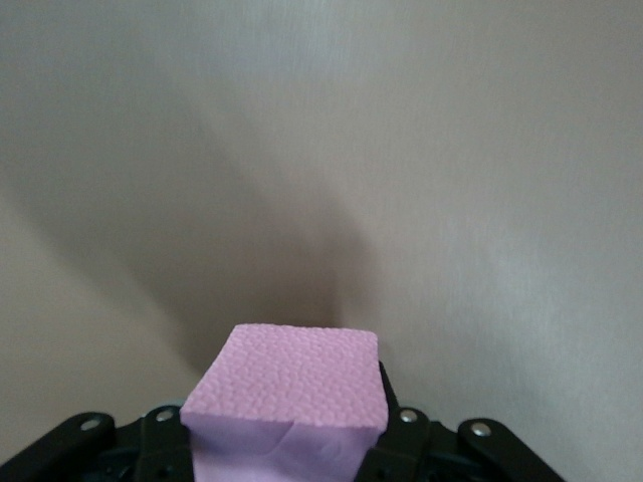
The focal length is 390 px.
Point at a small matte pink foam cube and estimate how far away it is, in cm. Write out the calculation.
Pixel: (288, 407)
Edges: (185, 403), (386, 403)
Size in the image = 386 - 185 = 201 px
True size ≈ 5.8 cm
Depth = focal length × true size / size in the image = 390 × 5.8 / 201 = 11.3 cm
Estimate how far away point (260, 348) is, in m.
0.136
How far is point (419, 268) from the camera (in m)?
0.176
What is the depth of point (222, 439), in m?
0.107
